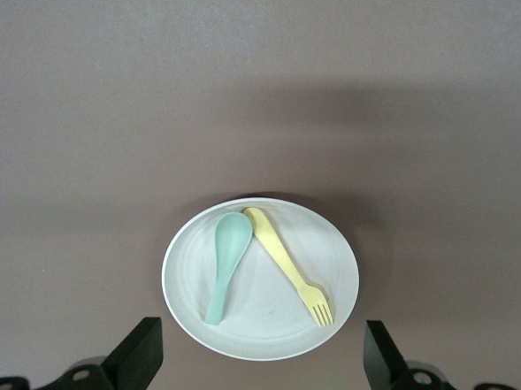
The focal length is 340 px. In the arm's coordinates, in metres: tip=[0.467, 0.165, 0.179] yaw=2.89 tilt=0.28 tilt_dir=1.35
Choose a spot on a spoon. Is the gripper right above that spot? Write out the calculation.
Spoon: at (226, 265)
Where the gripper would land: (273, 206)
Gap right in the image ≈ -0.050 m
Gap up in the image ≈ -0.061 m
Image right, in the arm's axes = (cos(yaw), sin(yaw)) = (cos(2.89), sin(2.89)) = (-0.969, 0.249)
Image up, in the arm's axes = (-sin(yaw), cos(yaw)) = (-0.249, -0.969)
Move = gap right · image right + gap up · image up = -0.050 · (-0.969, 0.249) + (-0.061) · (-0.249, -0.969) = (0.064, 0.047) m
New position = tip + move = (0.467, 0.165) + (0.064, 0.047) = (0.531, 0.212) m
Length of the move = √(0.064² + 0.047²) = 0.079 m
Lined up (within 0.02 m)? 0.079 ≥ 0.02, so no
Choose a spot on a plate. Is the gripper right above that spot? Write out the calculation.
Plate: at (266, 323)
Where the gripper would land: (273, 206)
Gap right in the image ≈ -0.013 m
Gap up in the image ≈ -0.148 m
Image right, in the arm's axes = (cos(yaw), sin(yaw)) = (cos(2.89), sin(2.89)) = (-0.969, 0.249)
Image up, in the arm's axes = (-sin(yaw), cos(yaw)) = (-0.249, -0.969)
Move = gap right · image right + gap up · image up = -0.013 · (-0.969, 0.249) + (-0.148) · (-0.249, -0.969) = (0.049, 0.140) m
New position = tip + move = (0.467, 0.165) + (0.049, 0.140) = (0.516, 0.305) m
Length of the move = √(0.049² + 0.140²) = 0.148 m
Lined up (within 0.02 m)? 0.148 ≥ 0.02, so no
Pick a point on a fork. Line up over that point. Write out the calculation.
Fork: at (285, 263)
Where the gripper would land: (273, 206)
Gap right in the image ≈ 0.010 m
Gap up in the image ≈ -0.063 m
Image right, in the arm's axes = (cos(yaw), sin(yaw)) = (cos(2.89), sin(2.89)) = (-0.969, 0.249)
Image up, in the arm's axes = (-sin(yaw), cos(yaw)) = (-0.249, -0.969)
Move = gap right · image right + gap up · image up = 0.010 · (-0.969, 0.249) + (-0.063) · (-0.249, -0.969) = (0.006, 0.064) m
New position = tip + move = (0.467, 0.165) + (0.006, 0.064) = (0.473, 0.229) m
Length of the move = √(0.006² + 0.064²) = 0.064 m
Already lined up (within 0.02 m)? 0.064 ≥ 0.02, so no
